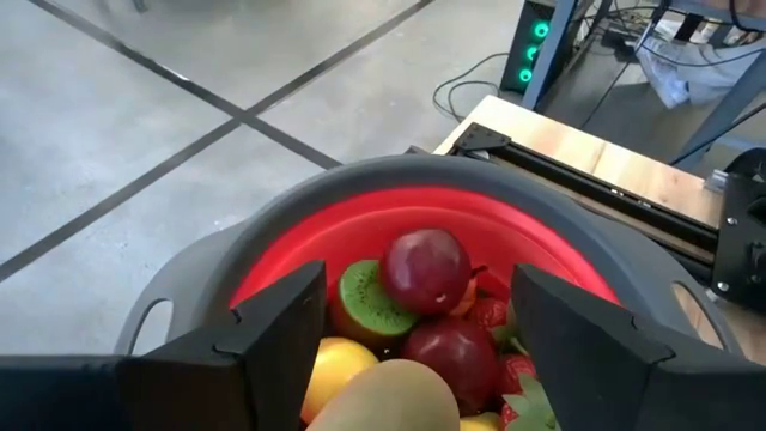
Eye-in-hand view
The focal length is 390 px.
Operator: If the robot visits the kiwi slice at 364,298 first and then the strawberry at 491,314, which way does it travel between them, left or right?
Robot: Right.
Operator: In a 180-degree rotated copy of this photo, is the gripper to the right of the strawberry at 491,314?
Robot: Yes.
